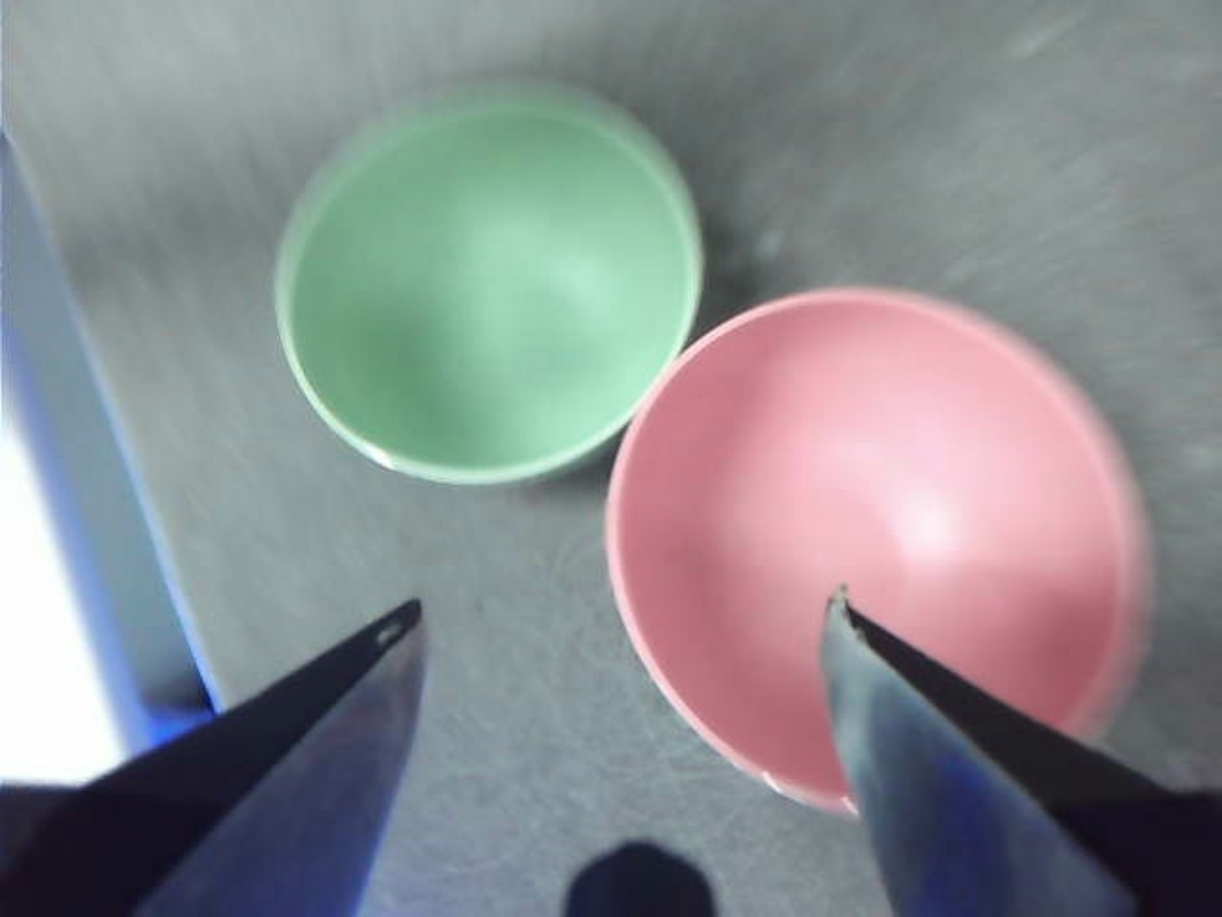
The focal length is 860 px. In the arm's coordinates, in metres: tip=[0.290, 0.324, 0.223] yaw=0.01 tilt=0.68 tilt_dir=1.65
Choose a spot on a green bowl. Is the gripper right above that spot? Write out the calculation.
Green bowl: at (489, 266)
Going straight down, the gripper lands at: (650, 686)
Offset right in the image ≈ -0.067 m
Offset up in the image ≈ 0.170 m
Image right, in the arm's axes = (cos(yaw), sin(yaw)) = (cos(0.01), sin(0.01)) = (1.000, 0.010)
Image up, in the arm's axes = (-sin(yaw), cos(yaw)) = (-0.010, 1.000)
Move = offset right × image right + offset up × image up = -0.067 × (1.000, 0.010) + 0.170 × (-0.010, 1.000) = (-0.069, 0.169) m
Goal = tip + move = (0.290, 0.324) + (-0.069, 0.169) = (0.221, 0.493) m
Length of the move = √((-0.069)² + 0.169²) = 0.183 m
Lined up (within 0.02 m)? 0.183 ≥ 0.02, so no
